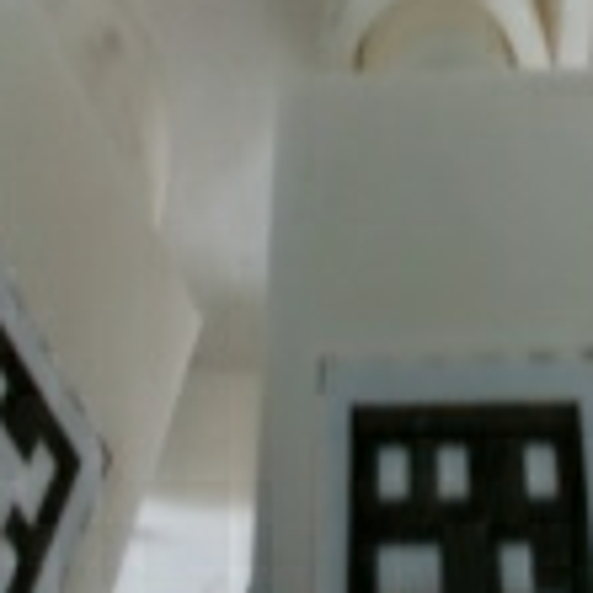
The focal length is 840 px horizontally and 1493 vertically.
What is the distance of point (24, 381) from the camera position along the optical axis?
101 mm

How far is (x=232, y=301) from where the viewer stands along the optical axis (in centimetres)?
14.6

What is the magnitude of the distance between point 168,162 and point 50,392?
0.133ft

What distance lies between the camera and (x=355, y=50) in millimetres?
94

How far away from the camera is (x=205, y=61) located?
134 mm

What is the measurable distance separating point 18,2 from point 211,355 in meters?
0.052

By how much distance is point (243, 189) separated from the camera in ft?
0.457

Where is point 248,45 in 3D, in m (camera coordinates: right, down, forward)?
(-0.007, -0.022, 0.132)

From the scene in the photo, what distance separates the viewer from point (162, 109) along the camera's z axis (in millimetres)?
136

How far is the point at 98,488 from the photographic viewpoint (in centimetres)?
10.6

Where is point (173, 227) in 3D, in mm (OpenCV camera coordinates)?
(-20, -7, 144)

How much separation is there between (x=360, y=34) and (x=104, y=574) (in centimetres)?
4.7

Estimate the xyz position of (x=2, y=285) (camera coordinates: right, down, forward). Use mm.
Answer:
(-33, -1, 101)

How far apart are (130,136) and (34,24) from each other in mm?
21

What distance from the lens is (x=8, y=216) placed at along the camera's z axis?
0.103m

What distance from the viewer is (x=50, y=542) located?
0.330 feet
